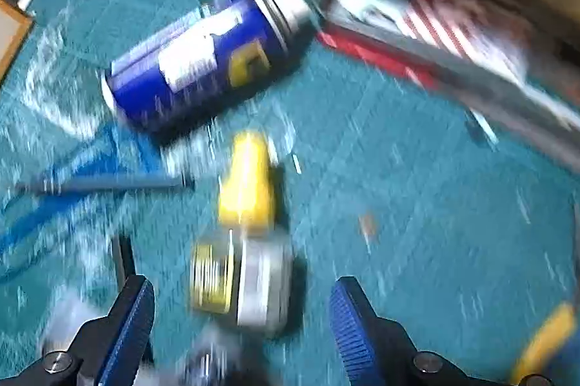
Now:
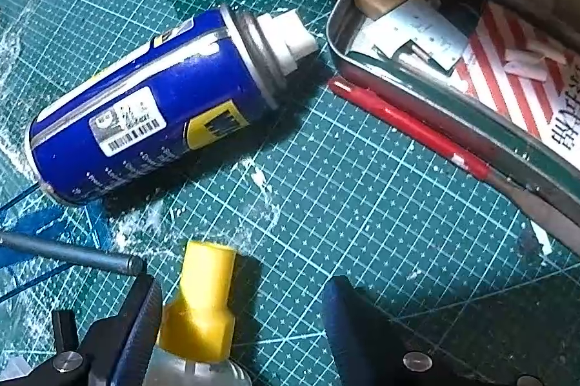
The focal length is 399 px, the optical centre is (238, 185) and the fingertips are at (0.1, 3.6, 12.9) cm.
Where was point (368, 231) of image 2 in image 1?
[359, 135]
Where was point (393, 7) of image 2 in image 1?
out of view
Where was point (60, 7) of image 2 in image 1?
[97, 7]
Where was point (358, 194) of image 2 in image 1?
[348, 110]
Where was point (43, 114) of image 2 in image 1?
[116, 65]
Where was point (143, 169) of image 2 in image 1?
[196, 101]
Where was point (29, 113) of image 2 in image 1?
[76, 89]
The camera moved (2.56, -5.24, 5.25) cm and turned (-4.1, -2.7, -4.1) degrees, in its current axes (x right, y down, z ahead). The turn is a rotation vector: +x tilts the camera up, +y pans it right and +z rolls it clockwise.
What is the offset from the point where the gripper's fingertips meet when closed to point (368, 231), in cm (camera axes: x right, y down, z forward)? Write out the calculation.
In image 1: (359, 135)
Lens distortion: small
Without the rotation = (359, 135) rotated by (4.1, 2.7, 4.1) degrees = (386, 114)
Parallax in y = 114 - 231 = -117 px
Pixels from centre = 114 - 185 = -71 px
Depth = (focal length * move down - pixels from centre * move ahead) / parallax = (399 * (-5.24) - (-71) * 5.25) / (-117) = (-2090.76 - (-372.75)) / (-117) = -1718.01 / (-117) = 14.7 cm
Right of the camera: about 5.0 cm
Down from the camera: about 1.8 cm
From the fingertips = (right, down, depth) - fingertips = (5.0, 1.8, 14.7) - (0.1, 3.6, 12.9) = (4.9, -1.8, 1.8) cm
Would closing now pinch that exact spot? no
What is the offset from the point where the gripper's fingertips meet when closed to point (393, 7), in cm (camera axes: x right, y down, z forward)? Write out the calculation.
In image 1: out of view, so can't triangulate
Depth by eye: about 13.6 cm
Right of the camera: about 6.0 cm
Down from the camera: about -6.9 cm
From the fingertips = (right, down, depth) - fingertips = (6.0, -6.9, 13.6) - (0.1, 3.6, 12.9) = (5.9, -10.5, 0.7) cm
Would closing now pinch that exact spot? no
